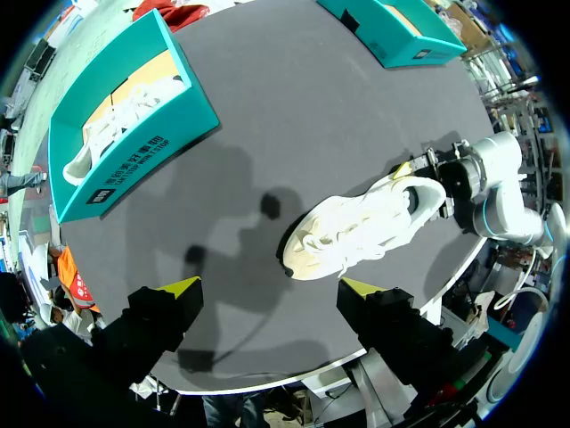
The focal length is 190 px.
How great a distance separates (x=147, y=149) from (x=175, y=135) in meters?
0.050

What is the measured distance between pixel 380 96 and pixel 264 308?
50.4cm

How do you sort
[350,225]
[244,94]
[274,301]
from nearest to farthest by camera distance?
[350,225], [244,94], [274,301]

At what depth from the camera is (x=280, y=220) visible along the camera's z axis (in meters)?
0.324

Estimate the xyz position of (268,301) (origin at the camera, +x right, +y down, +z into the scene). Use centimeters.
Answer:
(-1.6, 17.5, 34.0)

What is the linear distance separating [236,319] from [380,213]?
338mm

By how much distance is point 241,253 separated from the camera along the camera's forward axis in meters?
0.328

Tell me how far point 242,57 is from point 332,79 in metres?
0.189

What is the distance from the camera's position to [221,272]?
33.1 cm

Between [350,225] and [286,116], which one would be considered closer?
[350,225]

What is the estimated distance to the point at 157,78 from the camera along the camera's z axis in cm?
20.9

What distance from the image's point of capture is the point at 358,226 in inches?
9.65

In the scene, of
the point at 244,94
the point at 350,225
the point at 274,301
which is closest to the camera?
the point at 350,225

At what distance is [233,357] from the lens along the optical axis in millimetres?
357

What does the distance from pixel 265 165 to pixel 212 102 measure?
16.2 centimetres

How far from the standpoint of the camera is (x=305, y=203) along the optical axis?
12.69 inches

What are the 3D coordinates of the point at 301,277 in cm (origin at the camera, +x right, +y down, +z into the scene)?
(3.8, 10.1, 27.8)

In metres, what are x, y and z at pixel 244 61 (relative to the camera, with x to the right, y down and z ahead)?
(-0.065, -0.305, 0.287)

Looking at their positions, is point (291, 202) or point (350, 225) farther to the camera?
point (291, 202)

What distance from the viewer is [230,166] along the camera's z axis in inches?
12.26

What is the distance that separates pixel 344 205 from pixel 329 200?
0.043 m

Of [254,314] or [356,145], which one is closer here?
[356,145]

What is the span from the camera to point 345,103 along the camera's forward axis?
0.997 feet
